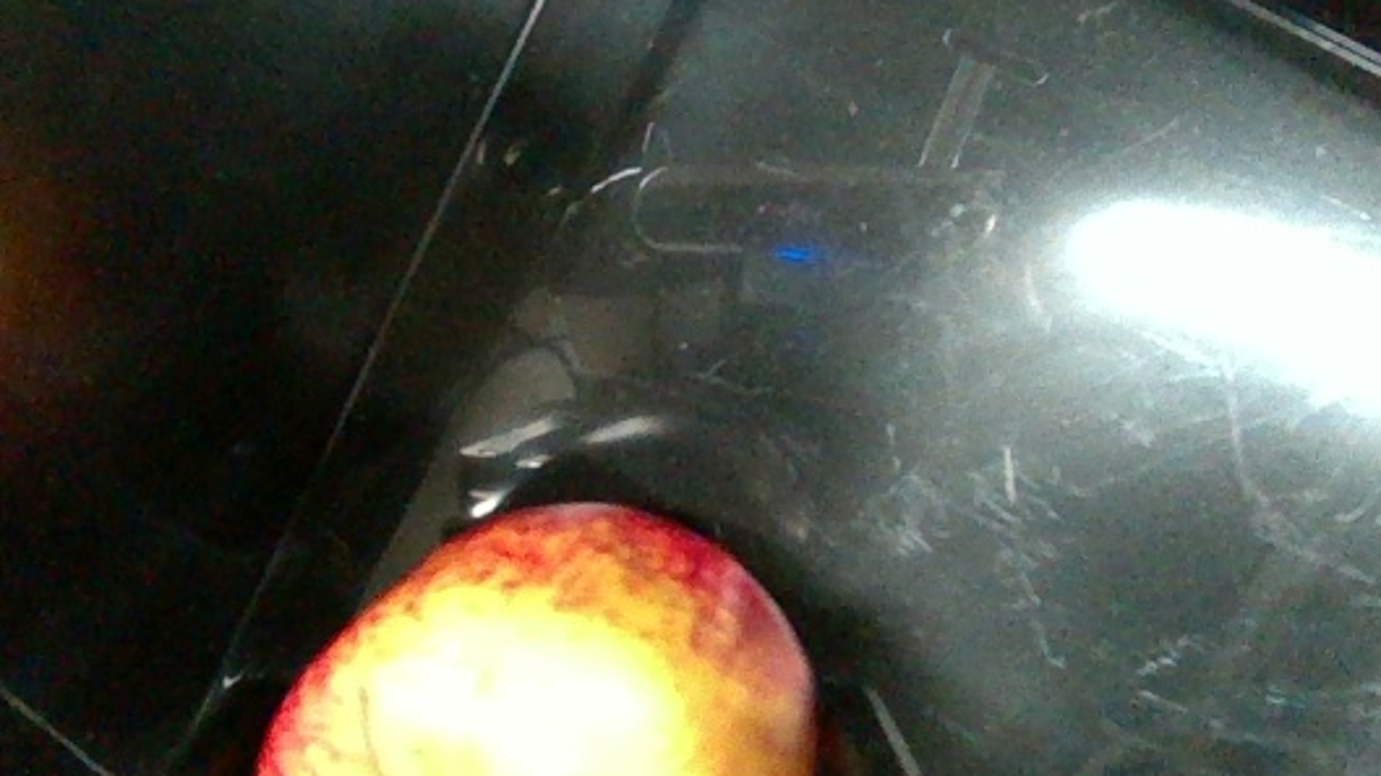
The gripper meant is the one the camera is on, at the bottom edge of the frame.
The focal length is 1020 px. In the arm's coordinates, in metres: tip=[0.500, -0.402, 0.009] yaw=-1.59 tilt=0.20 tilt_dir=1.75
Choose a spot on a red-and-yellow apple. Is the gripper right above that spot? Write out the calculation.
Red-and-yellow apple: pixel (536, 748)
Going straight down, the gripper lands at: (553, 749)
Error right in the picture ≈ 0.011 m
Error up in the picture ≈ 0.027 m
Picture right, in the arm's axes = (cos(yaw), sin(yaw)) = (cos(-1.59), sin(-1.59)) = (-0.019, -1.000)
Picture up, in the arm's axes = (-sin(yaw), cos(yaw)) = (1.000, -0.019)
Move = error right * picture right + error up * picture up = 0.011 * (-0.019, -1.000) + 0.027 * (1.000, -0.019) = (0.027, -0.012) m
Goal = tip + move = (0.500, -0.402) + (0.027, -0.012) = (0.527, -0.414) m
Length of the move = sqrt(0.027^2 + (-0.012)^2) = 0.030 m
Lined up (within 0.02 m)? 0.030 >= 0.02, so no
